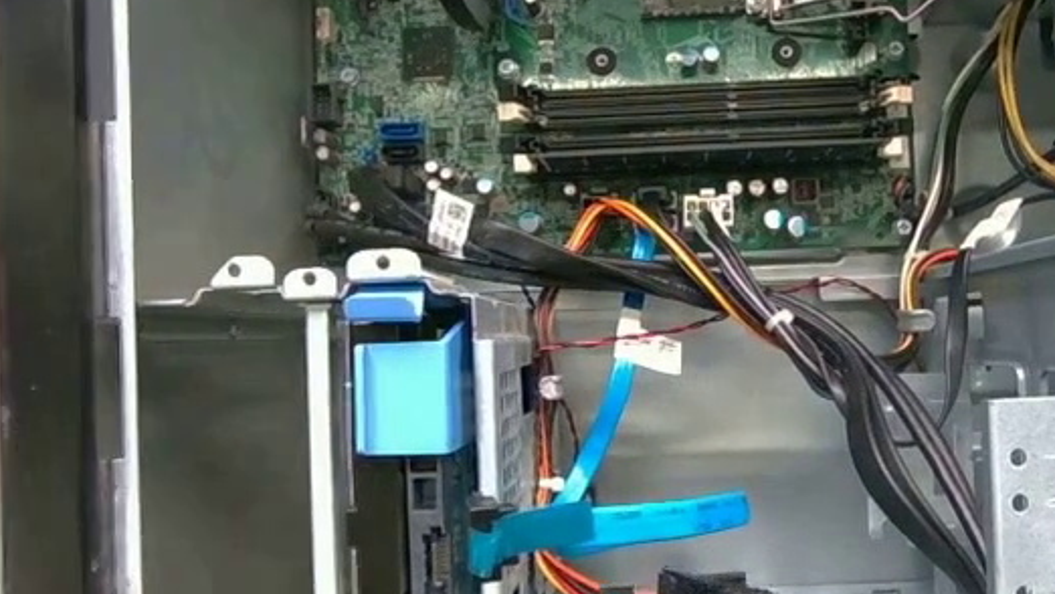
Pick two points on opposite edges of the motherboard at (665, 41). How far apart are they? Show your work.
Real span ≈ 24.3 cm
Edges: (316, 41), (912, 41)
Span in the image = 912 − 316 = 596 px
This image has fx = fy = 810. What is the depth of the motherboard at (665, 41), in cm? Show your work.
Depth = focal length × real span / span in the image = 810 × 24.3 / 596 = 33.0 cm
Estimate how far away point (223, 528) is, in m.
0.253
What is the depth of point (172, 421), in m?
0.234
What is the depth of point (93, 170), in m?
0.177
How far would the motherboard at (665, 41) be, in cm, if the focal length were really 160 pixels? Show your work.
Depth = focal length × real span / span in the image = 160 × 24.3 / 596 = 6.5 cm
